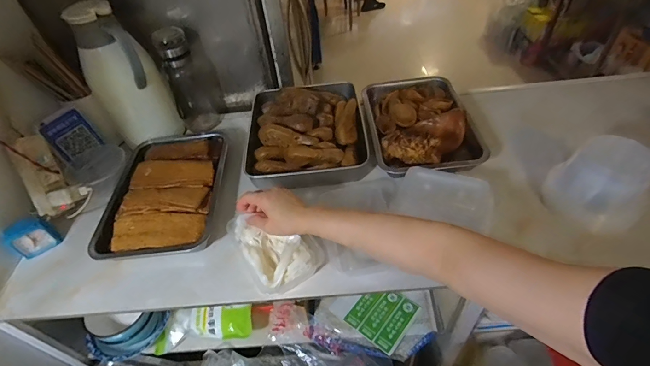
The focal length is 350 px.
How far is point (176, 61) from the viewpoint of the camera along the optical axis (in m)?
0.73

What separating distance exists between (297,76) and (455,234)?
114.1 centimetres

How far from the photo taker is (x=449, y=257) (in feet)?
1.25

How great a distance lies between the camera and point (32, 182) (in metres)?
0.64

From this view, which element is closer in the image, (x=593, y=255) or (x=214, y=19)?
(x=593, y=255)

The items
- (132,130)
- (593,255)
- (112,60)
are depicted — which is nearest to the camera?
(593,255)

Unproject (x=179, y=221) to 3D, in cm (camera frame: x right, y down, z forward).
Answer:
(-25.3, 6.6, 61.4)

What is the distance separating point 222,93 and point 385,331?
66.0 cm

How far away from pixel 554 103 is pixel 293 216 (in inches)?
25.58

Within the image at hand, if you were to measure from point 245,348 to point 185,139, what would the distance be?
456 mm

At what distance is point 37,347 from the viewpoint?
657 mm

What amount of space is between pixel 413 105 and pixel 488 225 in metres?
0.36

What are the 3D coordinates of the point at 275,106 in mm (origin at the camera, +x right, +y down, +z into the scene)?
(-112, -173, 796)

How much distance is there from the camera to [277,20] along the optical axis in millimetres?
767

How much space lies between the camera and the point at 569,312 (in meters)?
0.27

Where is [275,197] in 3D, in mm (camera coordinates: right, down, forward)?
(-76, 22, 543)

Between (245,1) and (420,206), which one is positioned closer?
(420,206)

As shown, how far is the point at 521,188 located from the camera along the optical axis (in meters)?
0.63

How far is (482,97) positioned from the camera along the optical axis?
80.1cm

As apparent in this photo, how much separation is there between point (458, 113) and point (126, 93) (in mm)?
689

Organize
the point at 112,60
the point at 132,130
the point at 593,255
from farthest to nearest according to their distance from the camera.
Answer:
the point at 132,130 > the point at 112,60 > the point at 593,255

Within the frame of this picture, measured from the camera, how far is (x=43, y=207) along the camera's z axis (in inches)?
25.52

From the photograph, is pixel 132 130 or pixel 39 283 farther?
pixel 132 130
